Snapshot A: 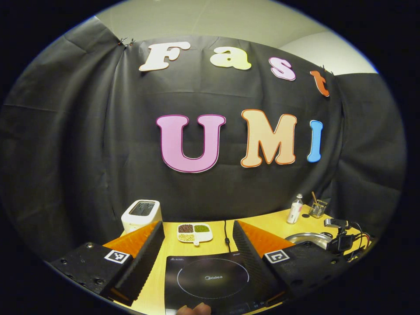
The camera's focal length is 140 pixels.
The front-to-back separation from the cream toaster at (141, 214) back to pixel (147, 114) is 5.0 inches.
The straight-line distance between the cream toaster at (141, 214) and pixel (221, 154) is 17.5 inches.
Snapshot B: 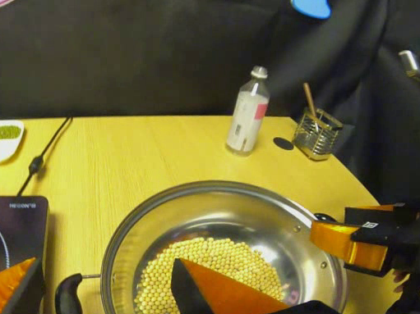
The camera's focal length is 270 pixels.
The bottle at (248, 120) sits 19.2 inches from the camera.
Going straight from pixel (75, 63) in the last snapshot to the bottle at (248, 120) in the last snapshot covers 14.4 inches.
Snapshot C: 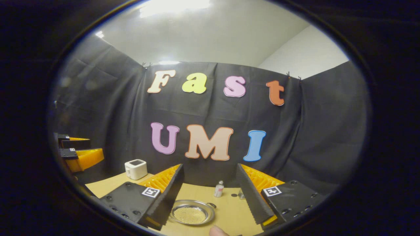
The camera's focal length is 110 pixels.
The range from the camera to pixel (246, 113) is 32.4 inches.
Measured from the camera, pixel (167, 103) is 34.4 inches away.
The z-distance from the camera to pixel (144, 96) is 34.7 inches.
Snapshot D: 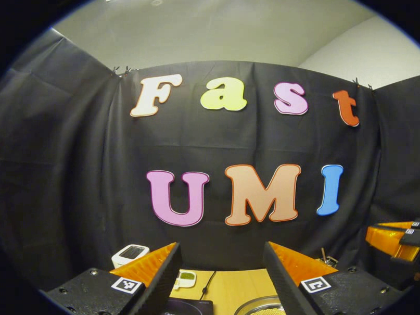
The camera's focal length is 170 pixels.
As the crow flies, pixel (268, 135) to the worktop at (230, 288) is 31.7 inches.
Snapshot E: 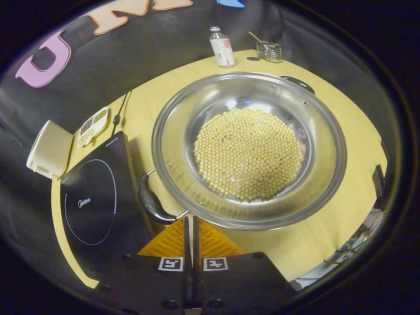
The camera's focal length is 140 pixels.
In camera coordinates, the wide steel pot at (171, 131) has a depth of 8.4 inches.
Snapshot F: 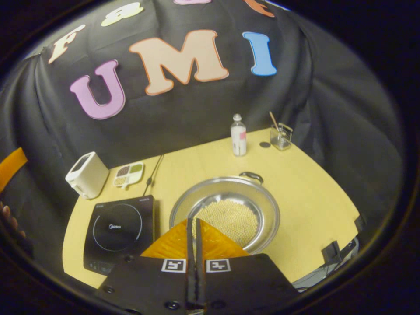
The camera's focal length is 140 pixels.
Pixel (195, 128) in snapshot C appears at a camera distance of 32.8 inches.
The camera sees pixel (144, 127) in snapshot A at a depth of 22.8 inches.
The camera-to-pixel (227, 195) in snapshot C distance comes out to 25.3 inches.
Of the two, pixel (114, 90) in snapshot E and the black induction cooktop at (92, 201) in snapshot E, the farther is pixel (114, 90) in snapshot E.
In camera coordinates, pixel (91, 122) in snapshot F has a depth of 18.1 inches.
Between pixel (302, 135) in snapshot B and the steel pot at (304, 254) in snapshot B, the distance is 14.7 inches.
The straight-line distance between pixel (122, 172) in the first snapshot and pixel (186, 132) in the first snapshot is 15.3 inches.
